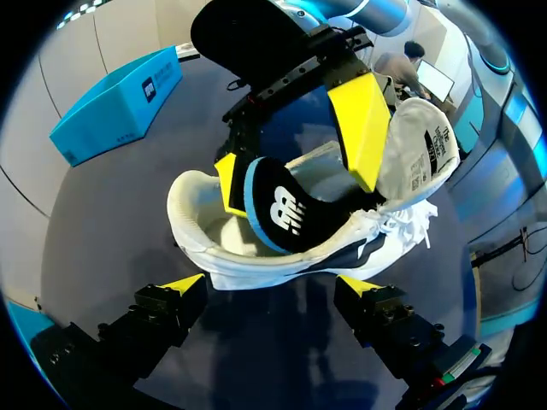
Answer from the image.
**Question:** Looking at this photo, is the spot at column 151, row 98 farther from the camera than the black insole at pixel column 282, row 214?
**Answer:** Yes.

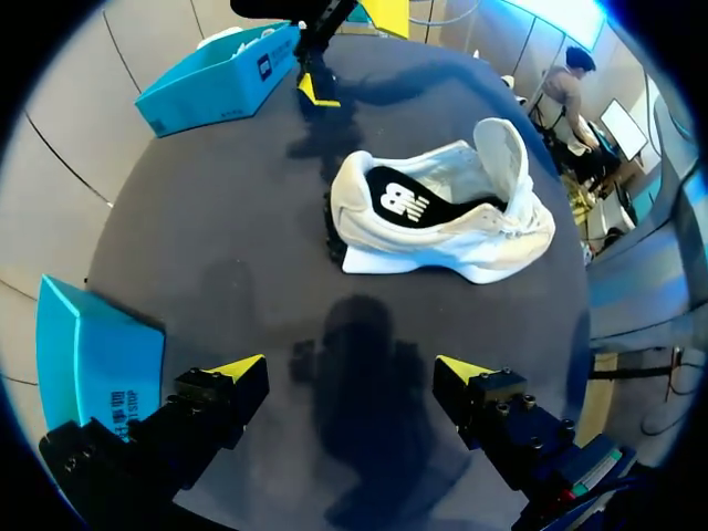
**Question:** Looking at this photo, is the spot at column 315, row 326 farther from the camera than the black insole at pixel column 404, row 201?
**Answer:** Yes.

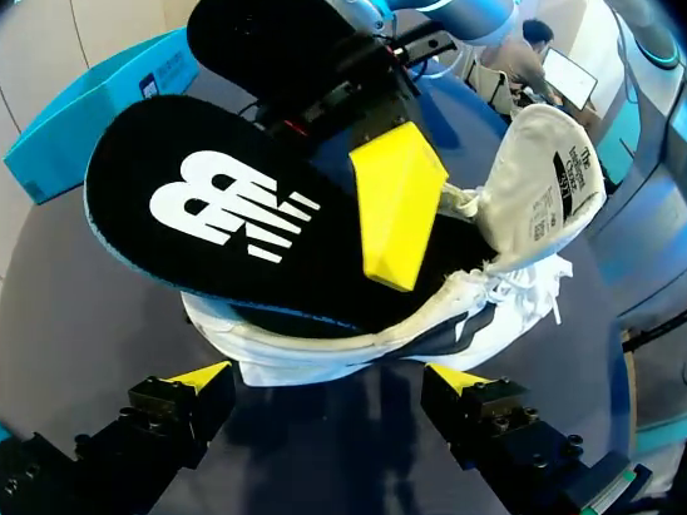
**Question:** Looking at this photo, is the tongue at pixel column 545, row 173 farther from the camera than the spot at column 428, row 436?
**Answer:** No.

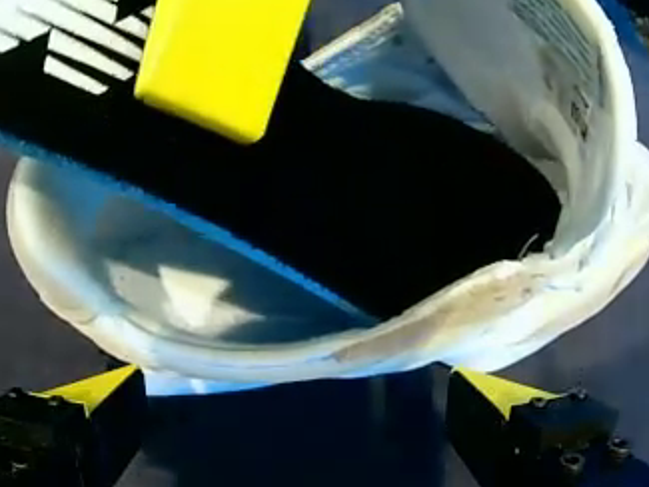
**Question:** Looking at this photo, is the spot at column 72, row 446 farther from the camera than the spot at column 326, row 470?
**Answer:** No.

